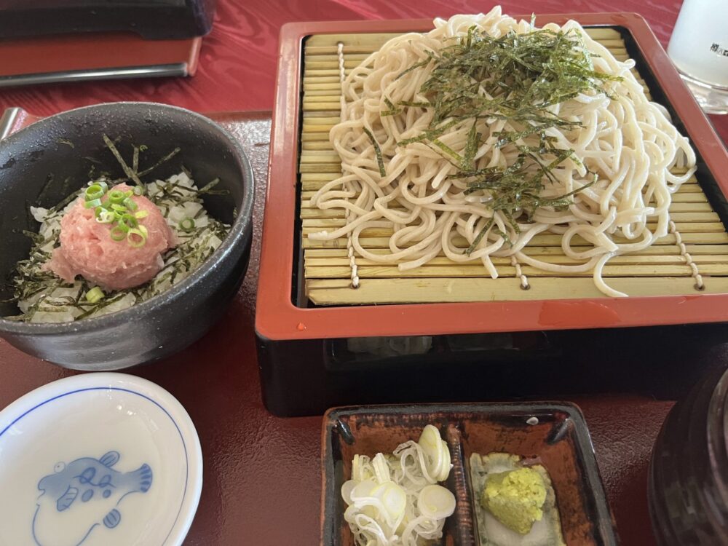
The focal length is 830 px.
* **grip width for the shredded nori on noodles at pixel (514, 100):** 93 mm.
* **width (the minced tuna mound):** 57 mm.
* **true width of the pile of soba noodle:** 176 mm.
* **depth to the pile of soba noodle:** 412 mm.
